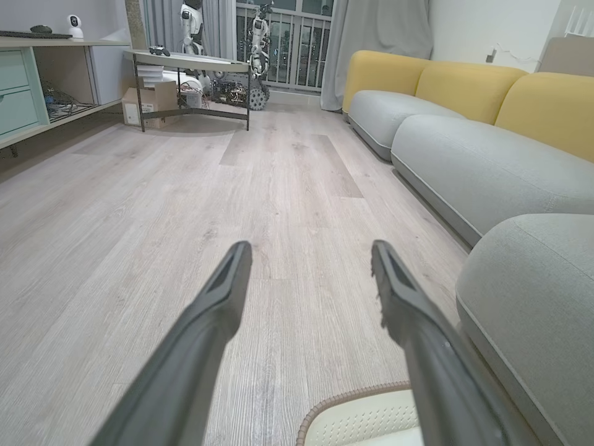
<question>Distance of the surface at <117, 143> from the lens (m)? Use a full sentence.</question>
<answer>From the viewpoint of this photo, the surface at <117, 143> is 1.752 meters away.</answer>
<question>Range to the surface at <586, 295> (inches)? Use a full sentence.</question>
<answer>The distance from the camera to the surface at <586, 295> is 16.4 inches.</answer>
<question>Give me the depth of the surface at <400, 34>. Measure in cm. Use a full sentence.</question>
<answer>The camera is separated from the surface at <400, 34> by 298.8 centimeters.</answer>
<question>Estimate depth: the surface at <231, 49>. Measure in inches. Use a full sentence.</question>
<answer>The camera sees the surface at <231, 49> at a depth of 125.2 inches.</answer>
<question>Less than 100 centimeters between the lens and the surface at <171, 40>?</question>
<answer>nope</answer>
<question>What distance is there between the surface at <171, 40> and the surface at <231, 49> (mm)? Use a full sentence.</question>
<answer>The Euclidean distance from the surface at <171, 40> to the surface at <231, 49> measures 614 millimeters.</answer>
